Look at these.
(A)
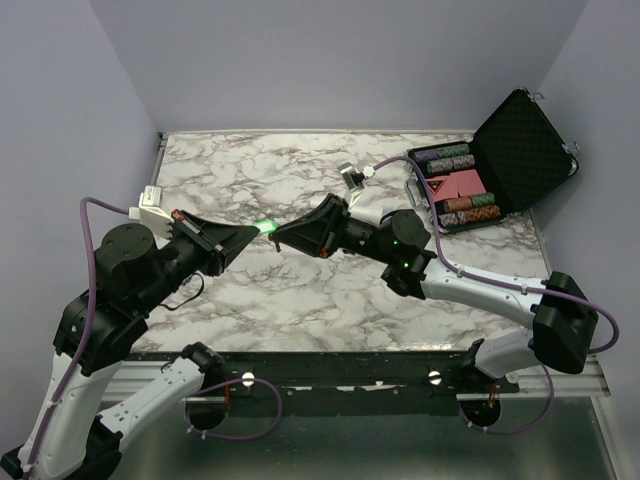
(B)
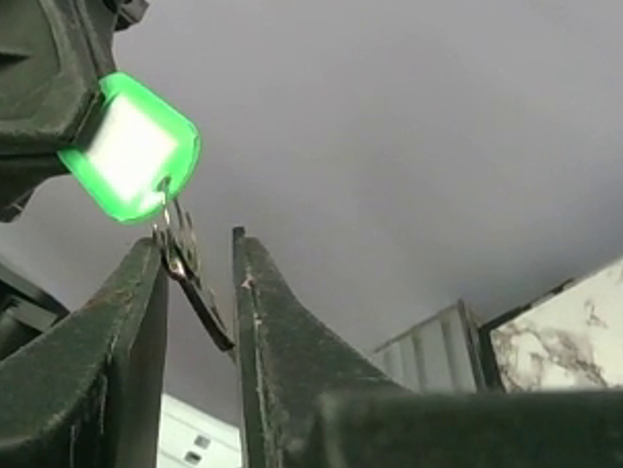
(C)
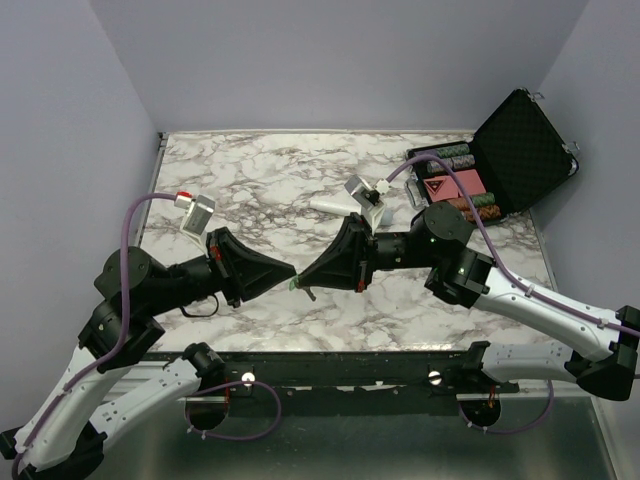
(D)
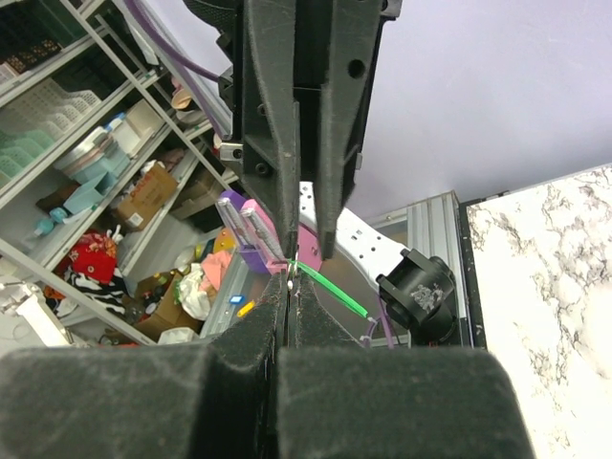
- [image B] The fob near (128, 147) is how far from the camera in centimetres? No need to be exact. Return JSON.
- {"result_cm": 15}
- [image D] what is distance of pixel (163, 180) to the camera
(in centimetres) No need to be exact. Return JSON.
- {"result_cm": 233}
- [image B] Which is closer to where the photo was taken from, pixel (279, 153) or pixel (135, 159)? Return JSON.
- {"result": "pixel (135, 159)"}
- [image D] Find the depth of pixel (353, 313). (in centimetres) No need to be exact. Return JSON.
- {"result_cm": 66}
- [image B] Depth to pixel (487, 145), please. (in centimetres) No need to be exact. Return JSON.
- {"result_cm": 65}
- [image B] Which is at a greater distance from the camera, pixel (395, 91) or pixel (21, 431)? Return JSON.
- {"result": "pixel (395, 91)"}
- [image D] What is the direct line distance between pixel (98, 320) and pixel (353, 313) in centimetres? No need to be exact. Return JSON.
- {"result_cm": 180}
